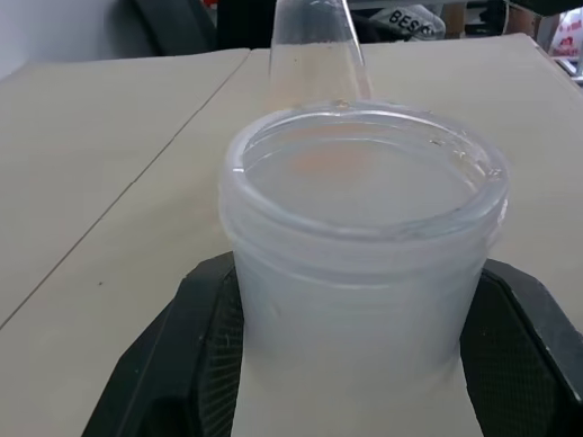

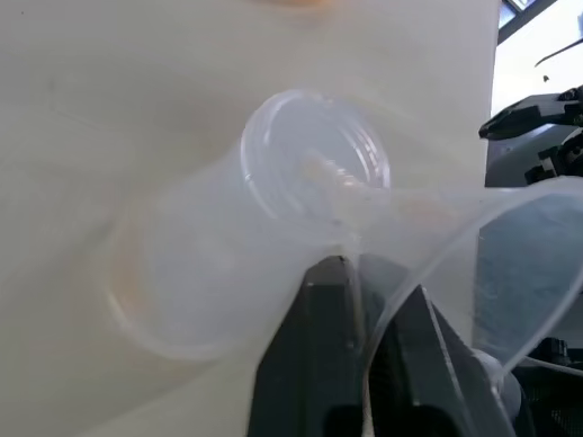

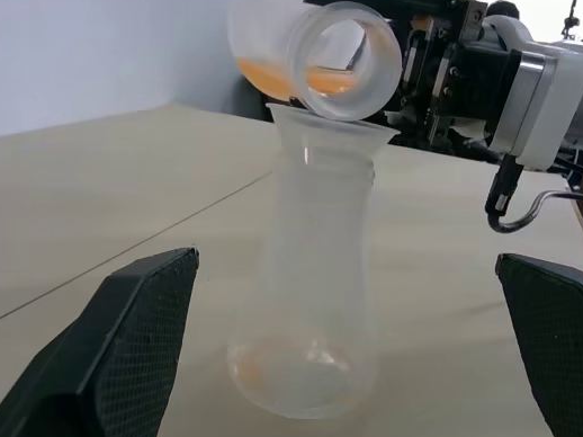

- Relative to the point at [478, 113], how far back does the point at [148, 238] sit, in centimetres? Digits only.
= 21.1
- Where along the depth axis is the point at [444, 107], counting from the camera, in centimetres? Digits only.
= 20.6
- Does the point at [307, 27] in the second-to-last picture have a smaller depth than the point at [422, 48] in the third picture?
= Nope.
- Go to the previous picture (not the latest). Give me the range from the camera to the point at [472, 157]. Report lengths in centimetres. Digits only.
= 38.1
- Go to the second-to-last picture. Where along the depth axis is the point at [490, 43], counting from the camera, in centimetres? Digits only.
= 48.4
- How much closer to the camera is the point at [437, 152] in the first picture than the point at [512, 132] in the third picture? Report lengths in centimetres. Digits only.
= 12.0
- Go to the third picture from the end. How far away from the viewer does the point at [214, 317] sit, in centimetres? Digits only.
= 6.7
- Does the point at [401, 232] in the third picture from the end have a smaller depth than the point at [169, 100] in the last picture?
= Yep.
